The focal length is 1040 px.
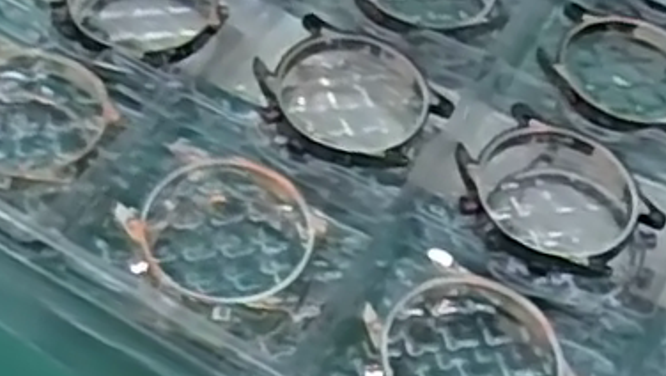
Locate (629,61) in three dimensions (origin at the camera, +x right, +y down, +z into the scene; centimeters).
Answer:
(9.7, -4.2, 34.0)

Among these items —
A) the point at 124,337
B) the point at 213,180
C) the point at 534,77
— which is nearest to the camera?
the point at 124,337

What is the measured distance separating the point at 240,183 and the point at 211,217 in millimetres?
13

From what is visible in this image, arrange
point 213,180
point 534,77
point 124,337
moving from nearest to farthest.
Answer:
point 124,337, point 213,180, point 534,77

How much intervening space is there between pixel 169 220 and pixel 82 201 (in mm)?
24

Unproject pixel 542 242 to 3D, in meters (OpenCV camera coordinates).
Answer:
(0.058, 0.015, 0.288)

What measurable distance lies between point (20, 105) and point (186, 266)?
0.241 ft

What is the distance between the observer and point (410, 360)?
10.35 inches

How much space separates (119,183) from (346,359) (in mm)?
77

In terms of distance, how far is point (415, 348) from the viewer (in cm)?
26.4

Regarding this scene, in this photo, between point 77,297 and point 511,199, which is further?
point 511,199

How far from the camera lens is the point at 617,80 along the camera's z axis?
1.088 feet

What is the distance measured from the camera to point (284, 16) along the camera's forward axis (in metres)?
0.33

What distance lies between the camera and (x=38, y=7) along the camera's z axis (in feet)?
1.04

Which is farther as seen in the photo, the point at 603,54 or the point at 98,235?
the point at 603,54

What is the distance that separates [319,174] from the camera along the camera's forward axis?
0.29 meters

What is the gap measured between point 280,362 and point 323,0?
128 mm

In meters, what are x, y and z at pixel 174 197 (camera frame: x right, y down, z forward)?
(-0.044, 0.003, 0.285)

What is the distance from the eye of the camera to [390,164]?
0.30 metres

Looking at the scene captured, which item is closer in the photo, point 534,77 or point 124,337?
point 124,337

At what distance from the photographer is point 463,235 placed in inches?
11.33

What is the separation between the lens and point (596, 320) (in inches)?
10.92
